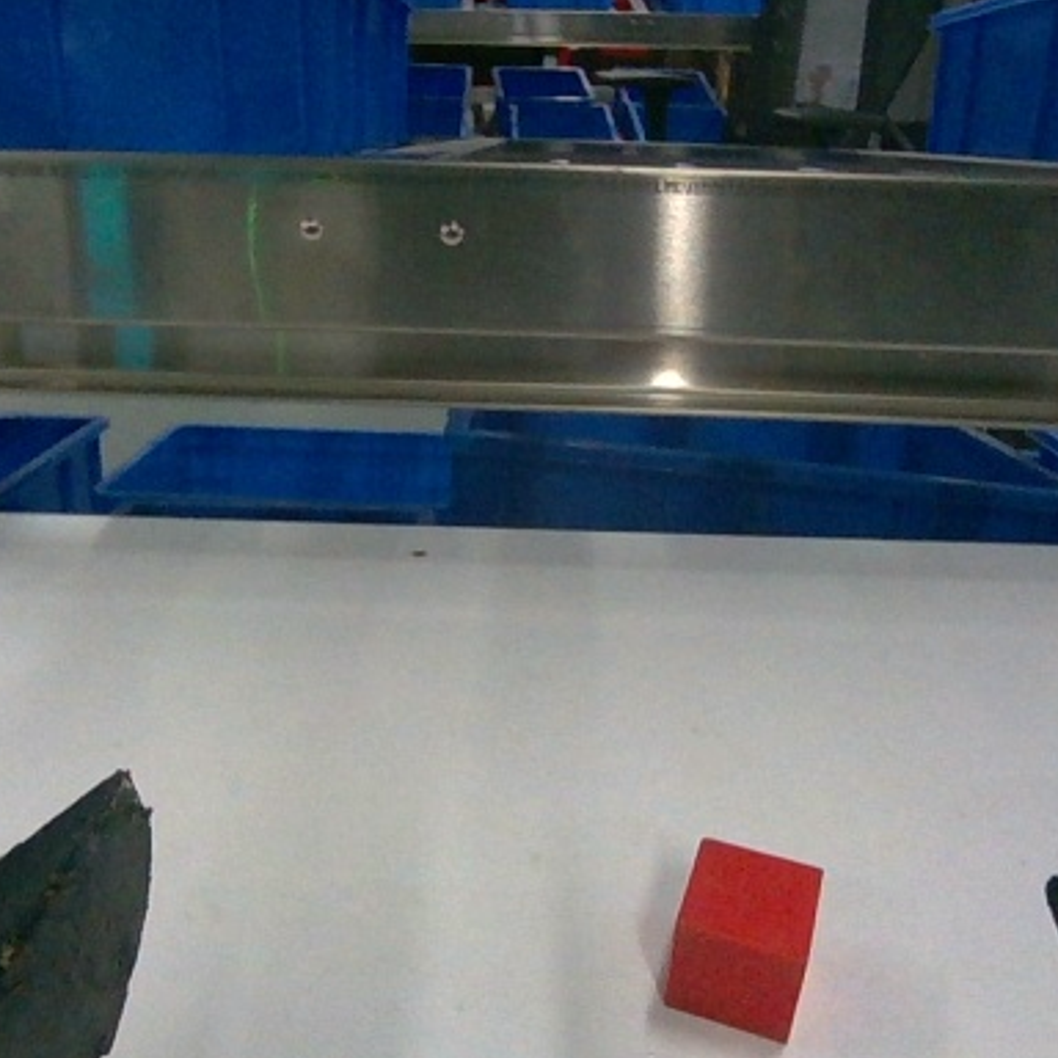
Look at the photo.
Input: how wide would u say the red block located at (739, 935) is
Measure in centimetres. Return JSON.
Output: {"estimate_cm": 3.4}
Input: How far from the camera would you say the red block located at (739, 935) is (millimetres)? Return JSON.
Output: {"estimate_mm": 291}
